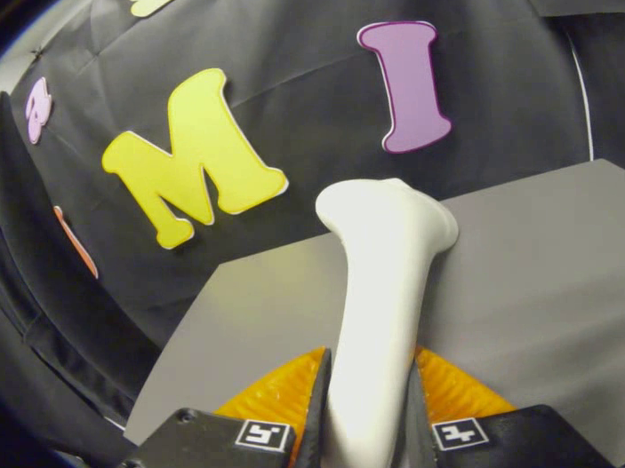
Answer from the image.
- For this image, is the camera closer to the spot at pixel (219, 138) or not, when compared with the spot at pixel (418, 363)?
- no
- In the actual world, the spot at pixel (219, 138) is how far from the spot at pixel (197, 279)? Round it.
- 0.40 metres
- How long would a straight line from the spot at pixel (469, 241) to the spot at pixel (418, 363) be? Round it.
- 0.11 metres
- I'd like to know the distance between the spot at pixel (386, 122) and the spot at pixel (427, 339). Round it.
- 0.44 metres
